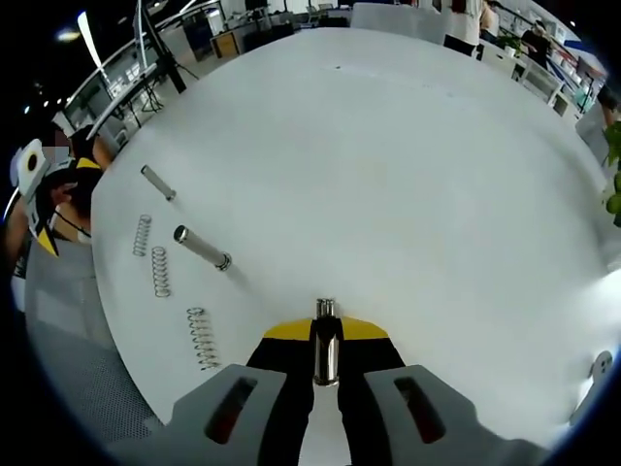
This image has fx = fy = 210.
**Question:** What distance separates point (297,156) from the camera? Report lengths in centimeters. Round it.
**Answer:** ~21 cm

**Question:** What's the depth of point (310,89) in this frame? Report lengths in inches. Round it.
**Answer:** ~11 in

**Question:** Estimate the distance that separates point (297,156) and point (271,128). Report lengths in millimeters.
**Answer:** ~74 mm

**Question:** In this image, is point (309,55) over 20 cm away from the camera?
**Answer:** yes

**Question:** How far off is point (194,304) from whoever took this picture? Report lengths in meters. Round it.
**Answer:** ~0.15 m

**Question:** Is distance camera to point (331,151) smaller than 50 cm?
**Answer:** yes

